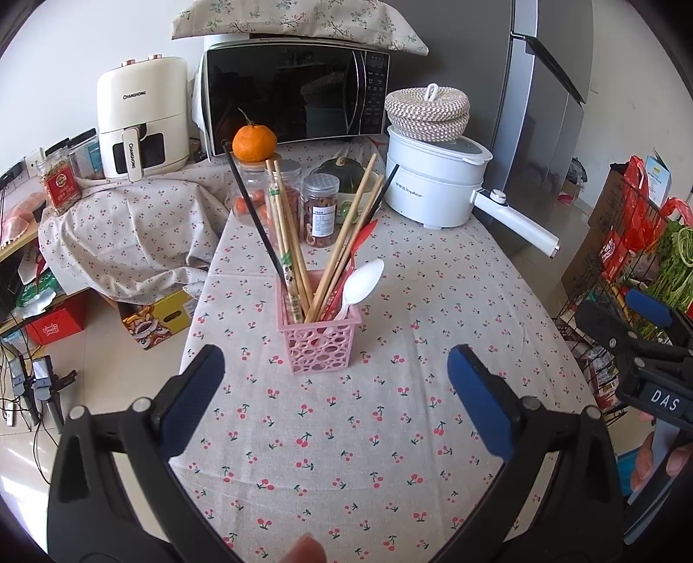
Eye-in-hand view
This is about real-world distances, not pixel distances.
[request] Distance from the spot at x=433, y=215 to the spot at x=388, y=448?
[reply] Roughly 43.6 cm in a straight line.
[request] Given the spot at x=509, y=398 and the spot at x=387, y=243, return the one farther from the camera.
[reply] the spot at x=387, y=243
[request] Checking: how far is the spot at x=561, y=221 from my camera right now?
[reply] About 145.1 cm.
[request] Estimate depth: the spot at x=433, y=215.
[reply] Roughly 51.1 cm from the viewpoint.
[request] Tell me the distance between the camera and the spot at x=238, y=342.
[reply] Around 32.1 cm.
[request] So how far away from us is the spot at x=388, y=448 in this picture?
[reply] Maybe 23.2 cm.
